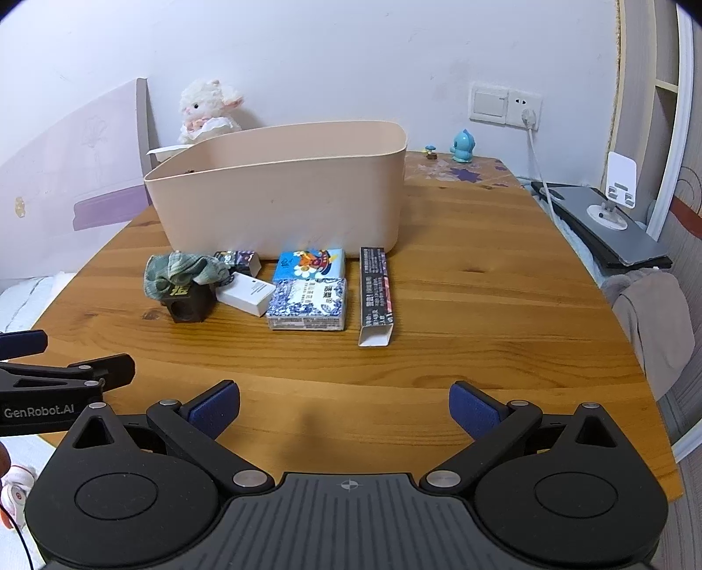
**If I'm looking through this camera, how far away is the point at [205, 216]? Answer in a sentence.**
Measured from the camera, the point at [205, 216] is 312 mm away.

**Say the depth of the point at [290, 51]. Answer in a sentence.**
From where the picture was taken, the point at [290, 51] is about 549 mm away.

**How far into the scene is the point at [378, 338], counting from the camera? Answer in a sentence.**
Relative to the camera, the point at [378, 338] sits at a depth of 259 mm.

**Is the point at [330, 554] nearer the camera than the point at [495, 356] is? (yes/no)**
Yes.

